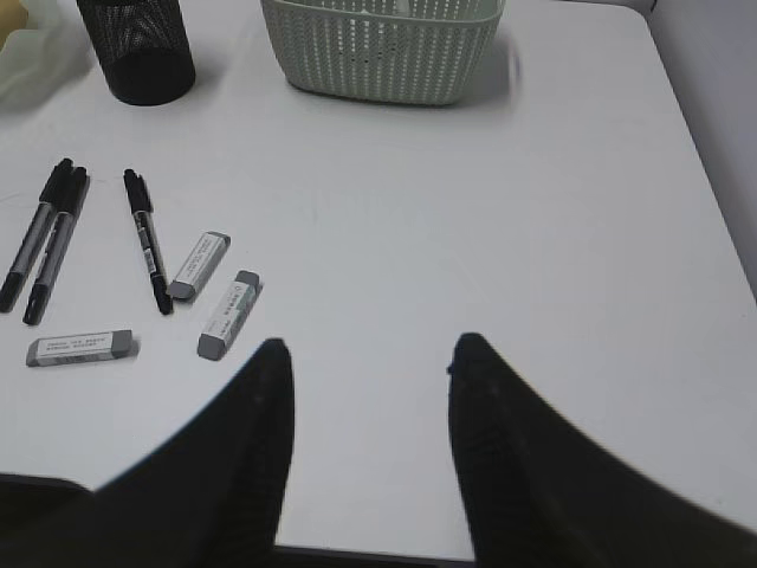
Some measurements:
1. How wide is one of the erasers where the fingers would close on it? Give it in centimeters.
2.0 cm
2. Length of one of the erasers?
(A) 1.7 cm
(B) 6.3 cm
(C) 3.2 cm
B
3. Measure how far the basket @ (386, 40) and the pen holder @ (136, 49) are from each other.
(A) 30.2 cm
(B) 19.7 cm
B
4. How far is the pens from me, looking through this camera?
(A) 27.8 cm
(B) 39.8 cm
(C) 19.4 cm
B
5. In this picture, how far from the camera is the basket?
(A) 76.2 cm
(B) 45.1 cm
B
